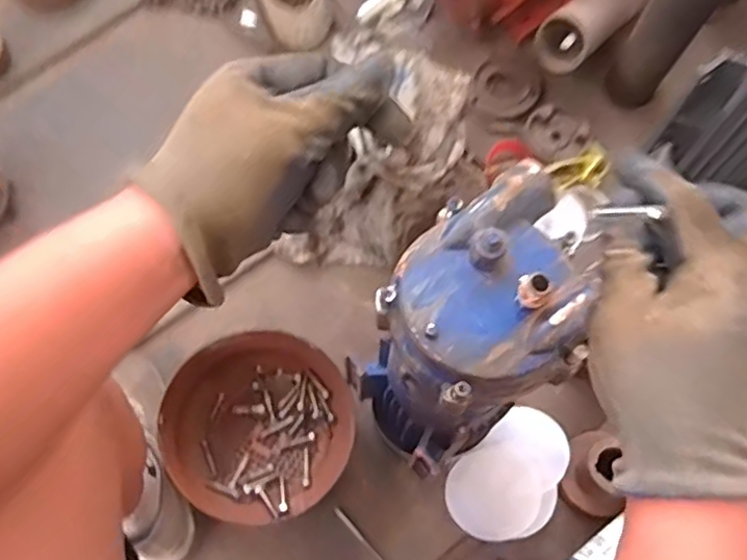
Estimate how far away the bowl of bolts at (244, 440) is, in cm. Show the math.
Edges: (156, 425), (356, 426)
Real size: about 27.8 cm
Apparent size = sqrt((356 - 156)^2 + (426 - 425)^2) = 200 px
Focal length: about 670 px
Depth = focal length * real size / apparent size = 670 * 27.8 / 200 = 93.1 cm
